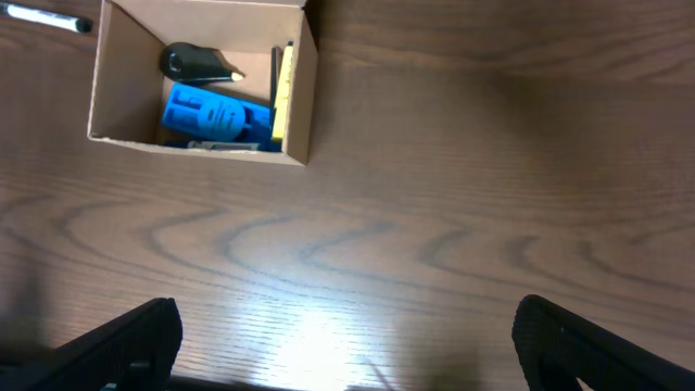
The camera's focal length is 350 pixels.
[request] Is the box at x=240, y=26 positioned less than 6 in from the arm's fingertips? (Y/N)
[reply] N.
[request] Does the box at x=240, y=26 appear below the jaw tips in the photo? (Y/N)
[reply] N.
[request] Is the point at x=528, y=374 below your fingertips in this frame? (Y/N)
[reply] Y.
